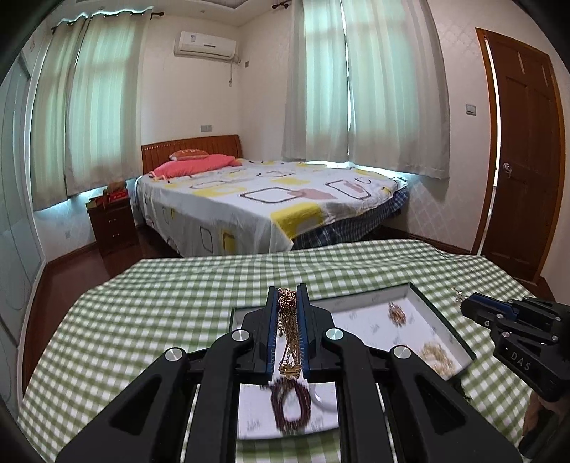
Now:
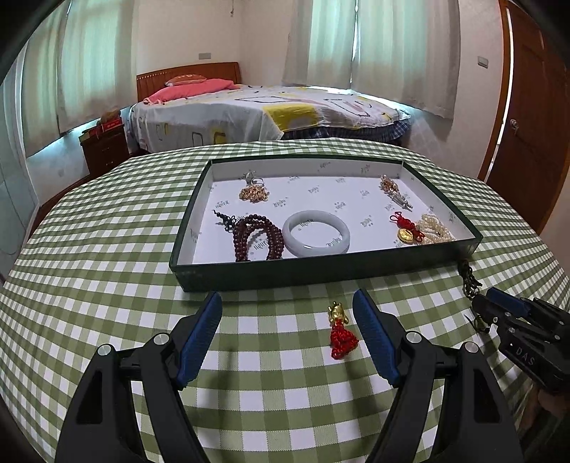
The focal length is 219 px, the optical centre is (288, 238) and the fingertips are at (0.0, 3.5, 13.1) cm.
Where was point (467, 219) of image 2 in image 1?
[464, 342]
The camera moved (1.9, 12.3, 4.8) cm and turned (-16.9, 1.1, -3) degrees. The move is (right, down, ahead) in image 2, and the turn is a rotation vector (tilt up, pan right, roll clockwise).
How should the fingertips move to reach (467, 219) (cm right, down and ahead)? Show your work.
In image 1: (464, 342)
Lens distortion: too large to triangulate
Depth ~ 21.4 cm
Right of the camera ~ 23.5 cm
Down from the camera ~ -2.4 cm
From the fingertips = (right, down, depth) - fingertips = (23.5, -2.4, 21.4) - (0.0, 3.5, 13.1) = (23.5, -5.9, 8.3) cm
Between the fingers? no
